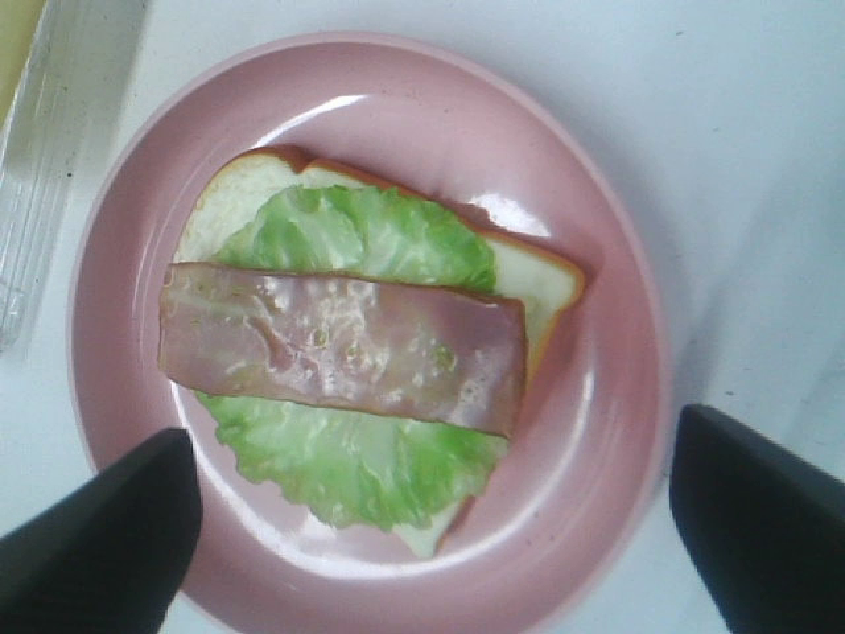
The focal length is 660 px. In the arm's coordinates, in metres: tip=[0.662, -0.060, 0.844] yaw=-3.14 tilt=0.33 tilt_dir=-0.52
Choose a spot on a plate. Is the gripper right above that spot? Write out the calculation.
Plate: pixel (391, 106)
Spot straight below the gripper: (492, 351)
Gap right in the picture: about -0.043 m
Gap up in the picture: about 0.072 m
Picture right, in the arm's axes = (cos(yaw), sin(yaw)) = (cos(-3.14), sin(-3.14)) = (-1.000, -0.002)
Picture up, in the arm's axes = (-sin(yaw), cos(yaw)) = (0.002, -1.000)
Move = gap right * picture right + gap up * picture up = -0.043 * (-1.000, -0.002) + 0.072 * (0.002, -1.000) = (0.043, -0.072) m
Target = tip + move = (0.662, -0.060) + (0.043, -0.072) = (0.705, -0.132) m
Distance to move = sqrt(0.043^2 + (-0.072)^2) = 0.084 m
Lined up (within 0.02 m)? 0.084 >= 0.02, so no
